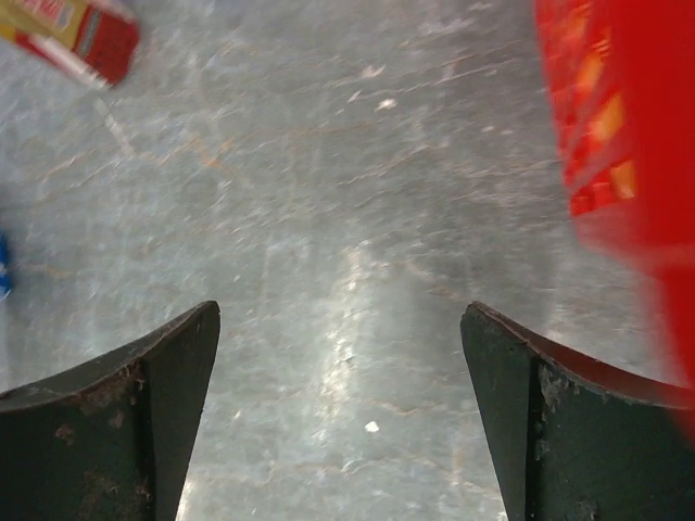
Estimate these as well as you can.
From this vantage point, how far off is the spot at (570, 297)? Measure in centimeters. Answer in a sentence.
The spot at (570, 297) is at a depth of 23.0 centimeters.
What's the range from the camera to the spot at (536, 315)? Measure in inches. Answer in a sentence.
Along the camera's viewing axis, the spot at (536, 315) is 9.3 inches out.
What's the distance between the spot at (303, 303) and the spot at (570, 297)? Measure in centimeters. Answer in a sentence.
The spot at (303, 303) and the spot at (570, 297) sit about 16.0 centimeters from each other.
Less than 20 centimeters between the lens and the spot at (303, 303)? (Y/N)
N
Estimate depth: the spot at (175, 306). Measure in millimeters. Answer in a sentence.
The depth of the spot at (175, 306) is 321 millimeters.
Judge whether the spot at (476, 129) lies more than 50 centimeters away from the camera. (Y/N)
N
